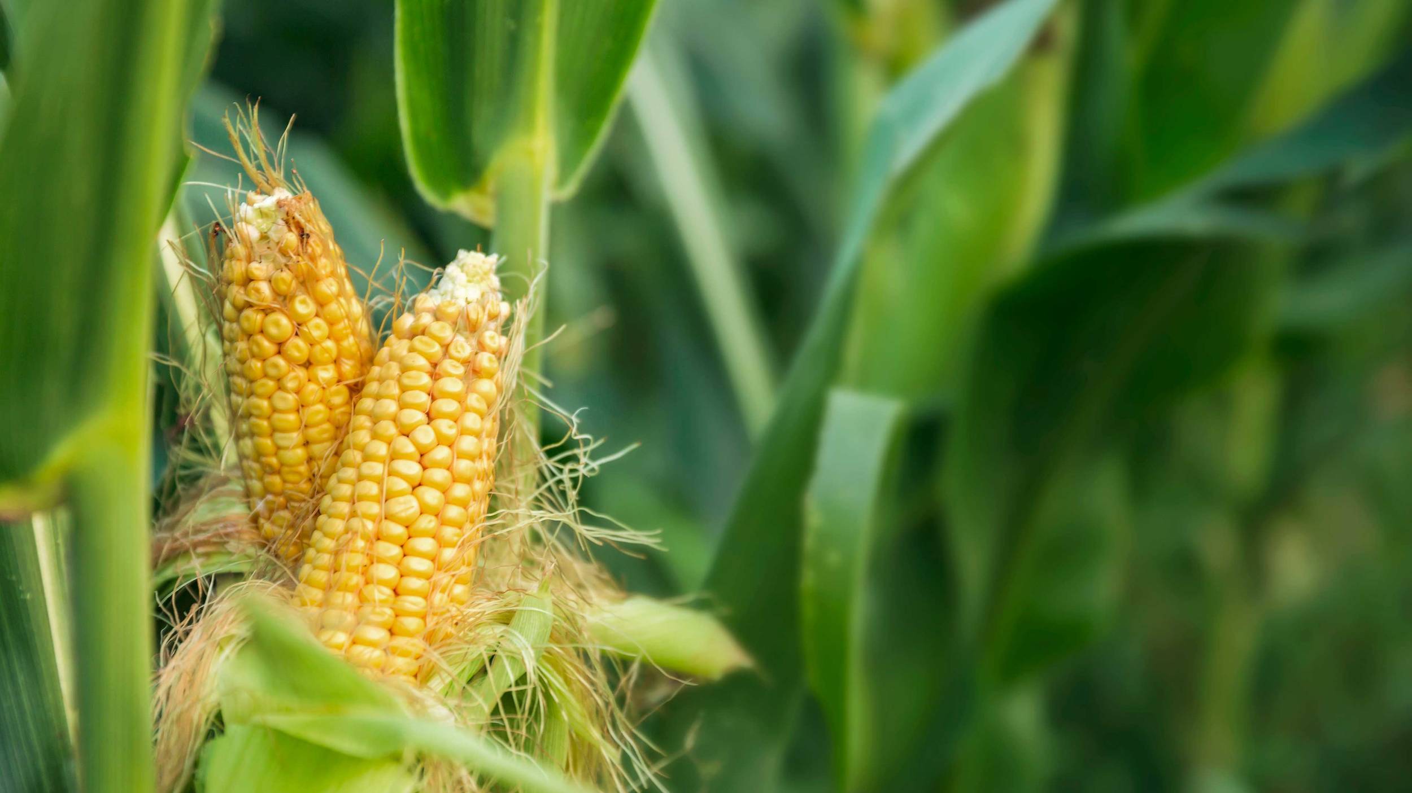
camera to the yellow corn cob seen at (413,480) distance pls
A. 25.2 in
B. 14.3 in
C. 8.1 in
B. 14.3 in

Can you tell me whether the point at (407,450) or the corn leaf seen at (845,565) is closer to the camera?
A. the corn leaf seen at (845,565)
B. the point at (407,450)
B. the point at (407,450)

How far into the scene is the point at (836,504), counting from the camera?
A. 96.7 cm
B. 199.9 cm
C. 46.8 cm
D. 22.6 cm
C. 46.8 cm

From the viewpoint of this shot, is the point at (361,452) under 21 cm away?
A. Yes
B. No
B. No

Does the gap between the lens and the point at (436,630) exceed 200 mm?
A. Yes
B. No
A. Yes

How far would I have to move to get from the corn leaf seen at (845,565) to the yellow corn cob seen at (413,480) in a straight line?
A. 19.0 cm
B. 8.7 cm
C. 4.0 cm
A. 19.0 cm

